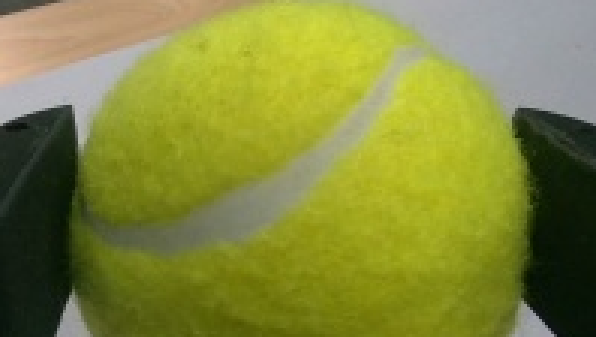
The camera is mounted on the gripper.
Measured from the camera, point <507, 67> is 18.7 inches away.
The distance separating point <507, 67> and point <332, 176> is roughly 17.3 inches.
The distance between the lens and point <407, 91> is 2.8 inches.
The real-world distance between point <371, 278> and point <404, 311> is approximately 0.2 inches.
